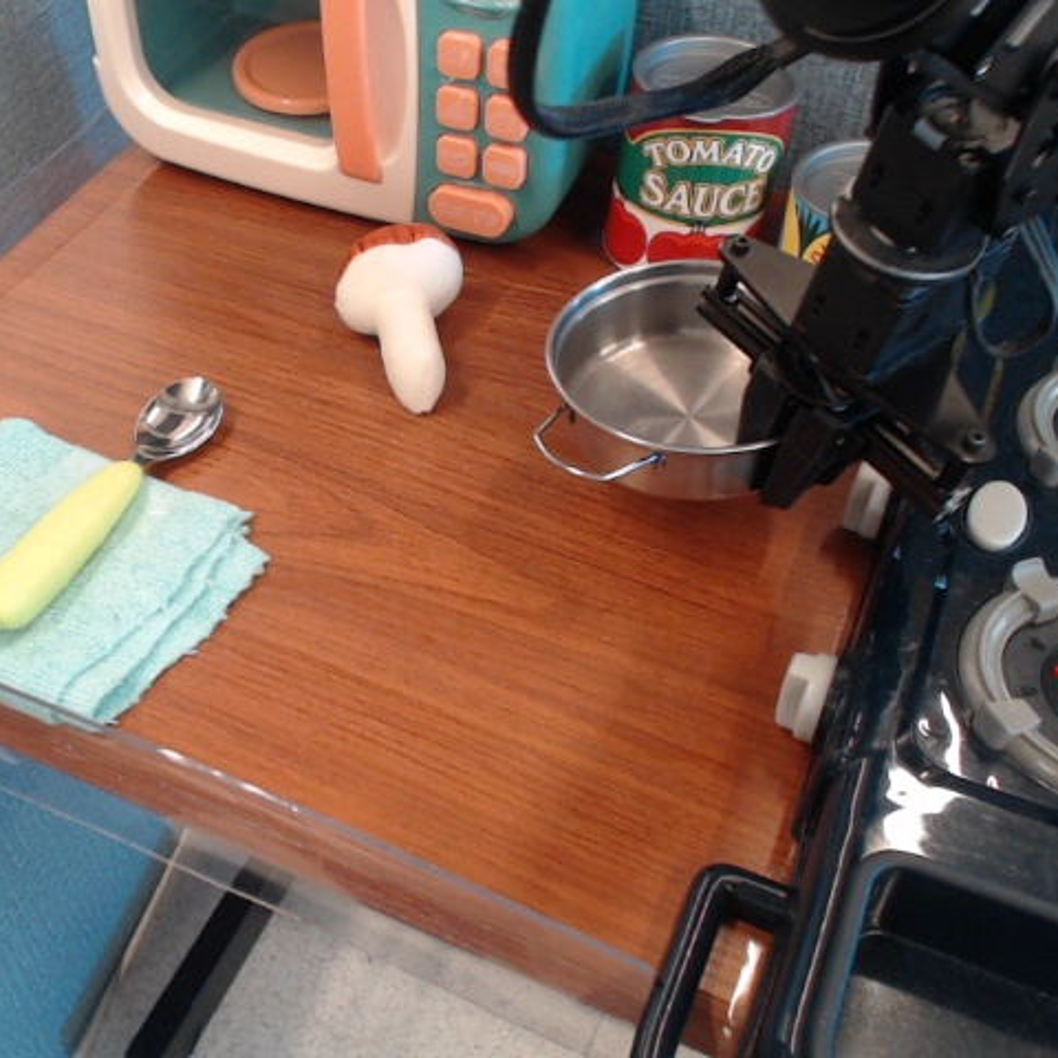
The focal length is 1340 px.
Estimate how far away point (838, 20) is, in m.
0.245
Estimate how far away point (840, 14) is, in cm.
24.4
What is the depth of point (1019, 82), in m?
0.298
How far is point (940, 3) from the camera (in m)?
0.238
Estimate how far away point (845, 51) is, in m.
0.251
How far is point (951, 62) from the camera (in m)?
0.275
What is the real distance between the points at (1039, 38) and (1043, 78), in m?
0.018
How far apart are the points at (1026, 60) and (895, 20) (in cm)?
6.1
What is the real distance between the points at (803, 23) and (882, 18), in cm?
1.4
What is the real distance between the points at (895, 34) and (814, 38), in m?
0.016
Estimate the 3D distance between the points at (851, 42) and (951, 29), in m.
0.039
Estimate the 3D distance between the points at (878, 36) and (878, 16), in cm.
0.5
